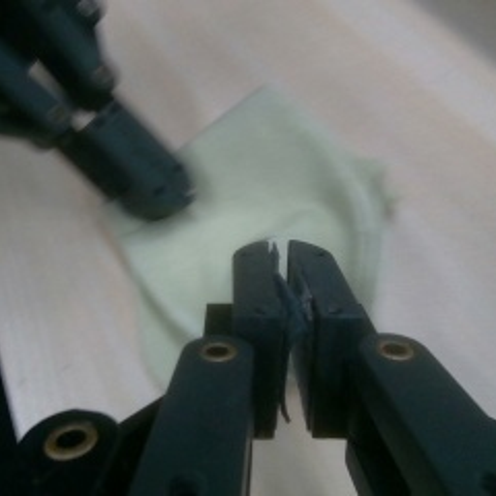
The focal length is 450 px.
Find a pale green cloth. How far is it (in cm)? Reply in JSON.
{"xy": [284, 187], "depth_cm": 16.2}
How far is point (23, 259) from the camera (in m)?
0.175
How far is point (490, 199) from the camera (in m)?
0.154
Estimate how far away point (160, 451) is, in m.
0.048
